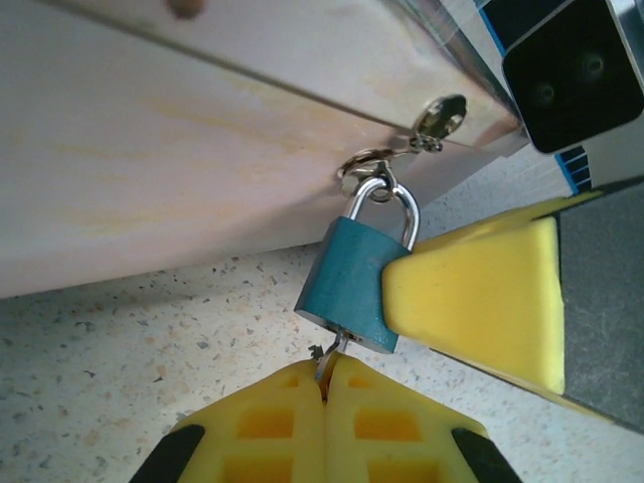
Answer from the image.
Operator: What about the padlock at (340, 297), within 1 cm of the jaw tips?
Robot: Nope
